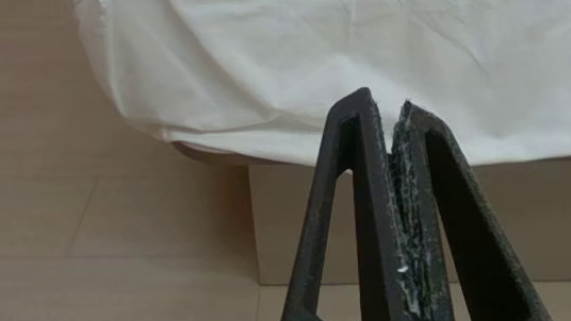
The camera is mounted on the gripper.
Q1. Roughly how much farther back than the spot at (x=454, y=47) is the spot at (x=107, y=125)?
A) 46.3 centimeters
B) 65.4 centimeters
A1. B)

Q2. Roughly how much farther back than the spot at (x=482, y=2) is the spot at (x=155, y=224)?
A) 23.0 centimeters
B) 45.1 centimeters
C) 173.1 centimeters
D) 88.4 centimeters
A2. B)

Q3. Roughly how much farther back than the spot at (x=533, y=114) is the spot at (x=30, y=33)?
A) 95.2 centimeters
B) 22.1 centimeters
C) 45.9 centimeters
A3. A)

